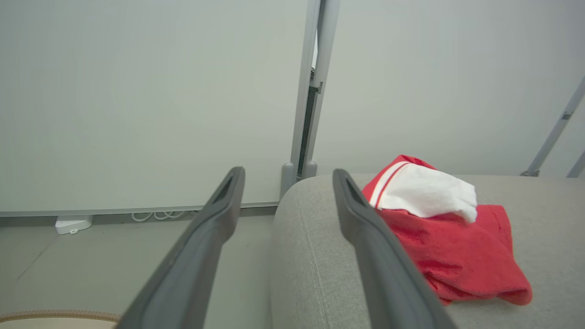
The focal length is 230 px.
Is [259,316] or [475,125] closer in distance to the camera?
[259,316]

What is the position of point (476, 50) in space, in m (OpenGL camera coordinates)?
(0.570, 0.343, -0.659)

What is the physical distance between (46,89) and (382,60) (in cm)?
85.7

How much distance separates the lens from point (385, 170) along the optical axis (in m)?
0.333

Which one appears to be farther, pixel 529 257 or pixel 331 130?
pixel 331 130

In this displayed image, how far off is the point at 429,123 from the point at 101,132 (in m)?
0.997

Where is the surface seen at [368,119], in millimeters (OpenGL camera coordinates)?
(248, 136, -716)

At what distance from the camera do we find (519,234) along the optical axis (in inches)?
12.88

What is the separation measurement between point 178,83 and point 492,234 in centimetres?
65.8

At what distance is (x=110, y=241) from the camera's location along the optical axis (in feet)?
2.222

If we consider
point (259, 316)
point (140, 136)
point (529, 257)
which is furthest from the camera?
point (140, 136)

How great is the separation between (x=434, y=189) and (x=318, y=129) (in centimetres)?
46.8

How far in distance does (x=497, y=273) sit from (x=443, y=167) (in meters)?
0.793

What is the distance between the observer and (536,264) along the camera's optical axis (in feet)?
0.907

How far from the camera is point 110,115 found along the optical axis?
1.834 ft

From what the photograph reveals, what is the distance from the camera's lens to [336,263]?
0.929ft

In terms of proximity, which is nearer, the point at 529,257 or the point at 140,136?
the point at 529,257

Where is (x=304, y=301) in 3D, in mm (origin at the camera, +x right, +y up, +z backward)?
(16, -169, -267)

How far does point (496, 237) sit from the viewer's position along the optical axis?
0.774 feet

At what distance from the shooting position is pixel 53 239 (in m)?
0.655

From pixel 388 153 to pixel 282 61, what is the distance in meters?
0.487

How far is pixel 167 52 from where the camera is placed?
51.9 cm

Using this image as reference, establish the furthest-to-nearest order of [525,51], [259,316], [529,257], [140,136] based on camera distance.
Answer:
[525,51] > [140,136] > [259,316] > [529,257]
